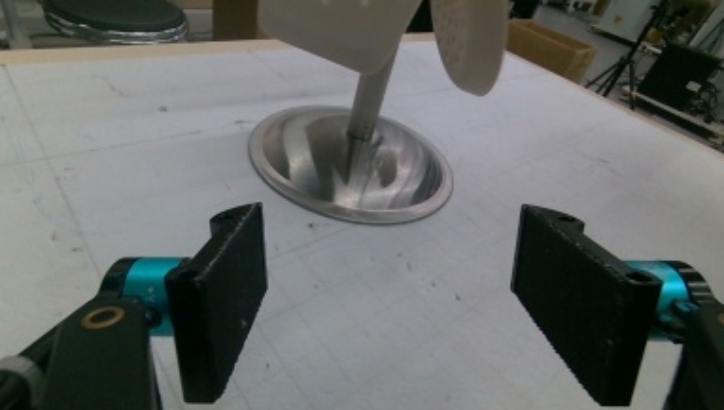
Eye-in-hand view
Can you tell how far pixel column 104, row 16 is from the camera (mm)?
approx. 948 millimetres

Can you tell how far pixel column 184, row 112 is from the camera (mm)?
approx. 300 millimetres

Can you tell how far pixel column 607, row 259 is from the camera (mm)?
approx. 74 millimetres

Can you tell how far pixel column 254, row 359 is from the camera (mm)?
approx. 165 millimetres

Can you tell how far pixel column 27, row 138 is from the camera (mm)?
approx. 239 millimetres

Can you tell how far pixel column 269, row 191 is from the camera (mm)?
approx. 251 millimetres

